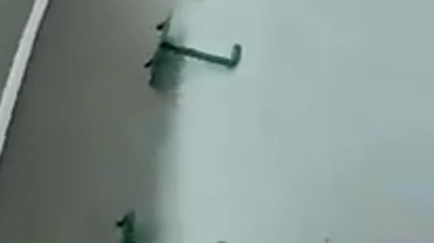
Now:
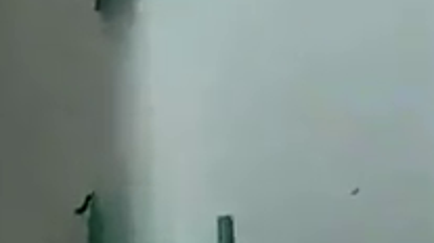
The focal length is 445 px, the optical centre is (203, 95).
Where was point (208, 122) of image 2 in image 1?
[221, 177]
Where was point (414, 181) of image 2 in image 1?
[372, 236]
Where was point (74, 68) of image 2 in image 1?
[130, 127]
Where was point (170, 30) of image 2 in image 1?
[204, 107]
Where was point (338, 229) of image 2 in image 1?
out of view
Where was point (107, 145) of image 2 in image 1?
[147, 185]
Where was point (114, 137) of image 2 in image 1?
[152, 180]
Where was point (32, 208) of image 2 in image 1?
[86, 222]
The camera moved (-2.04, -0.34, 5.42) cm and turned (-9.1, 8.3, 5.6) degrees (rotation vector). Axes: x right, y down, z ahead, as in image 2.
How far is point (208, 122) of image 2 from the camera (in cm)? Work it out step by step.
Match in image 1: (221, 177)
Lens distortion: small
Without the rotation = (221, 177) rotated by (9.1, -8.3, -5.6) degrees = (161, 107)
Shift in x = 161 - 208 = -47 px
Pixels from centre = 161 - 203 = -42 px
Depth = (focal length * move right - pixels from centre * move ahead) / shift = (445 * (-2.04) - (-42) * 5.42) / (-47) = (-907.8 - (-227.64)) / (-47) = -680.16 / (-47) = 14.5 cm
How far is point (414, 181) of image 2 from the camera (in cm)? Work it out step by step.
Match in image 1: (372, 236)
Lens distortion: too large to triangulate
Estimated depth ~ 13.5 cm
